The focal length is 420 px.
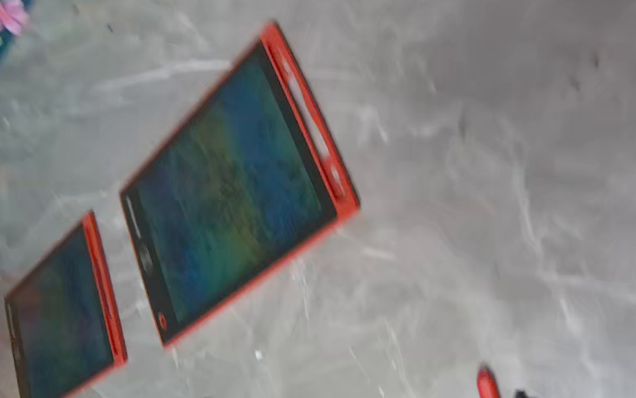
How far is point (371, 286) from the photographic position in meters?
0.253

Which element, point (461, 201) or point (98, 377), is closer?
point (461, 201)

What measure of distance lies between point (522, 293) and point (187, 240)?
256 mm

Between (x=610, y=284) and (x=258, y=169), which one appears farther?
(x=258, y=169)

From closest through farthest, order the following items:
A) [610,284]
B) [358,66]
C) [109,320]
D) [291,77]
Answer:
[610,284] → [358,66] → [291,77] → [109,320]

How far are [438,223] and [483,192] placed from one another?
29mm

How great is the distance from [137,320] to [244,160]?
18.7 cm

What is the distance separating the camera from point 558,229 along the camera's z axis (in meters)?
0.194

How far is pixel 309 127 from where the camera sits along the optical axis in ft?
0.918

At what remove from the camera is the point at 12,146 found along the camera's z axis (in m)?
0.555

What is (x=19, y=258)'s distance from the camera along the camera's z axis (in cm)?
53.5

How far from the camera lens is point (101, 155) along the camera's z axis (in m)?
0.432

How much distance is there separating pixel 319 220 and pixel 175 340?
0.176 m

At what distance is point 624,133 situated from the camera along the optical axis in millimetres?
179

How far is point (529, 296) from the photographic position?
0.201 metres

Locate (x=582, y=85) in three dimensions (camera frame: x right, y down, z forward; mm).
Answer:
(125, -50, 188)

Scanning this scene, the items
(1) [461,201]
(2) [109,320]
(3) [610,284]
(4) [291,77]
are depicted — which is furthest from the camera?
(2) [109,320]

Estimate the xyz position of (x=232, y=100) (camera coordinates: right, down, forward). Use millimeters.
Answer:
(-64, -70, 322)

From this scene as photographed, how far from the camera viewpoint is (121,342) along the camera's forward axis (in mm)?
405

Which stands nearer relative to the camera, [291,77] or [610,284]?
[610,284]

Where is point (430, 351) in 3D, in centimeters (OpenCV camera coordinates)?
(6.3, 7.9, 23.1)

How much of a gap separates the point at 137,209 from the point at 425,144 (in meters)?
0.279

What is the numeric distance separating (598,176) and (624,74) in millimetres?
44
